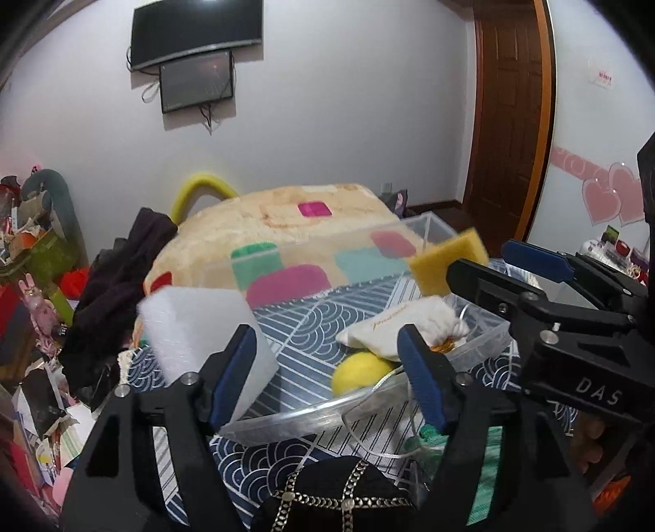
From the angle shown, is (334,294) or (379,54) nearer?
(334,294)

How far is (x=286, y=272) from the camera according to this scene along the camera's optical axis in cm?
25.5

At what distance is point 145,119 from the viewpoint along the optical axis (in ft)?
3.026

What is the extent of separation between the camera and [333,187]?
87.0 centimetres

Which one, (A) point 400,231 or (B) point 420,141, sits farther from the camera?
(B) point 420,141

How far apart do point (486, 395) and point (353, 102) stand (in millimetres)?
1677

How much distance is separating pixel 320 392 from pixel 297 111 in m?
1.475

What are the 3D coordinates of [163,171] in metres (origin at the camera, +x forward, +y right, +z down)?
(1.133, -0.927, -0.526)

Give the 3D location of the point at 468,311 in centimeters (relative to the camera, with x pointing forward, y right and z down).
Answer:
(22.7, 14.3, 4.8)

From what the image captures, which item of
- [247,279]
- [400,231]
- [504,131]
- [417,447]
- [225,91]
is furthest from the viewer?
[504,131]

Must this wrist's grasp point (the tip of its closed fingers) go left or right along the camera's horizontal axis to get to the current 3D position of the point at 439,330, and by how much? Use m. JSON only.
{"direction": "right", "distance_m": 0.073}

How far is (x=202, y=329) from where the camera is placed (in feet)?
0.400

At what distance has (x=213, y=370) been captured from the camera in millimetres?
76

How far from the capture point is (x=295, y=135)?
1349mm

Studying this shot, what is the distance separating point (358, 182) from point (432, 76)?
1078mm

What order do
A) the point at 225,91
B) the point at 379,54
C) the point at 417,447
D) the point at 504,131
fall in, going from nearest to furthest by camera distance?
the point at 417,447 < the point at 225,91 < the point at 379,54 < the point at 504,131

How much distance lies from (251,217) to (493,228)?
6.645 feet

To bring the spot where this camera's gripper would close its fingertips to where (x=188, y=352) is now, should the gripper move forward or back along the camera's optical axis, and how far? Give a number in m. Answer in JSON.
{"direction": "back", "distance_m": 0.023}

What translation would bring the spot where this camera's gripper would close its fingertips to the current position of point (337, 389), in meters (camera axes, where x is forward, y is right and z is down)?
(0.032, 0.007, 0.054)

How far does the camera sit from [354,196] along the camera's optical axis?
0.820 m

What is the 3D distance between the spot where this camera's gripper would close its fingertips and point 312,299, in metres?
0.153

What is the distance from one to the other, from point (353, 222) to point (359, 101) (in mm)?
1155

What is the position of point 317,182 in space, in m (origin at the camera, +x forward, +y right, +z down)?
(1.578, -0.068, -0.536)

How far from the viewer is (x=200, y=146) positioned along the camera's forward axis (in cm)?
116.0

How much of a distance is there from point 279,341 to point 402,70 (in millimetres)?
1864

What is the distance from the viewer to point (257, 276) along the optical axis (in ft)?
0.812
